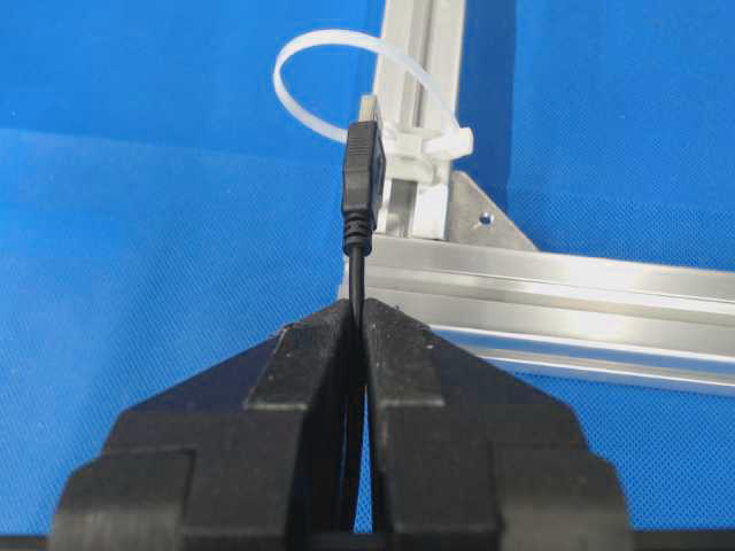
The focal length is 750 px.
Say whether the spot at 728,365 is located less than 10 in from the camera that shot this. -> Yes
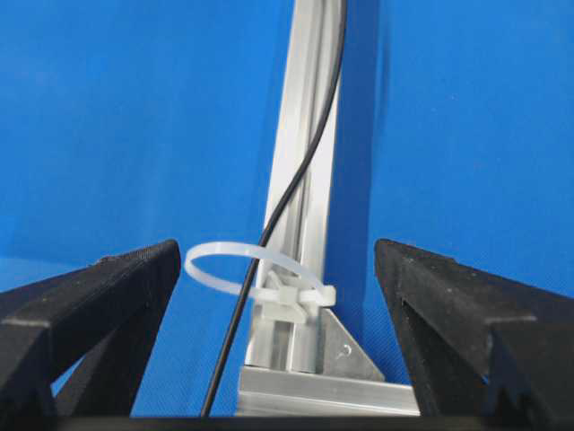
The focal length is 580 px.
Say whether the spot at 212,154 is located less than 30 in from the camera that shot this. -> Yes
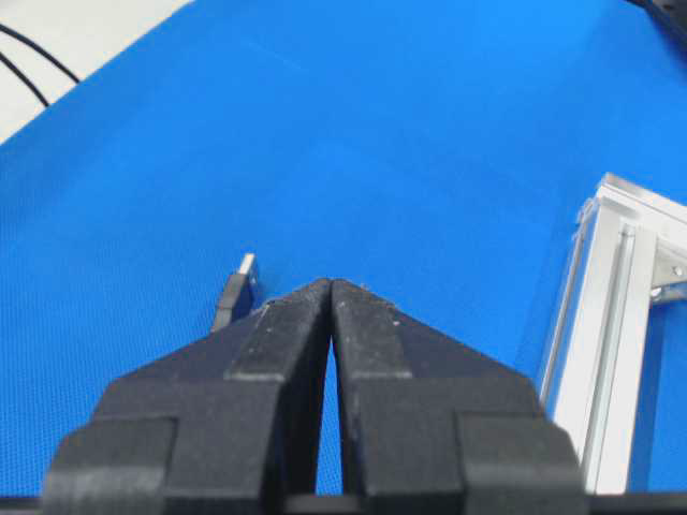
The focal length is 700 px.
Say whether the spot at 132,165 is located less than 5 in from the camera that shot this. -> No
